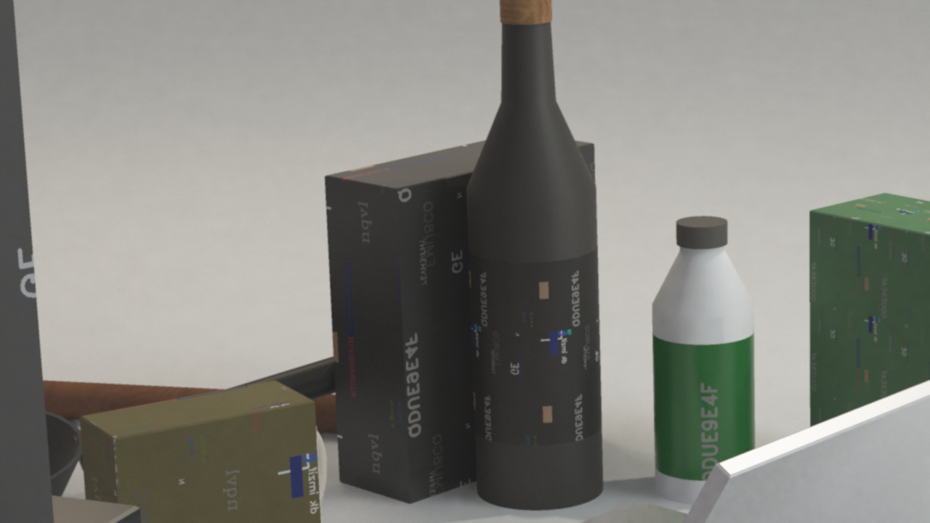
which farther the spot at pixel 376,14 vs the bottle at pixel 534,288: spot at pixel 376,14
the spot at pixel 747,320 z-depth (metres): 1.48
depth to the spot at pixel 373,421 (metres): 1.52
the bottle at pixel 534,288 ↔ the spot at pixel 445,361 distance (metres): 0.09
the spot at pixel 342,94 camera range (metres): 2.91
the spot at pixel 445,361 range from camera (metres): 1.52
